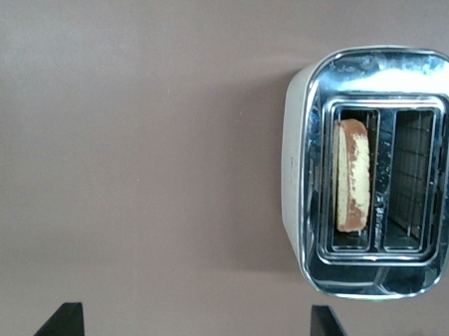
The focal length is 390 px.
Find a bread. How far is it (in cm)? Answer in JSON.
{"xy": [352, 177], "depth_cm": 36.8}
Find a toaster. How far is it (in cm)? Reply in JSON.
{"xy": [383, 172], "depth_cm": 37.5}
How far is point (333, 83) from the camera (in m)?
0.359
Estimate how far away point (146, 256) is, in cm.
58.5
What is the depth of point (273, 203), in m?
0.565
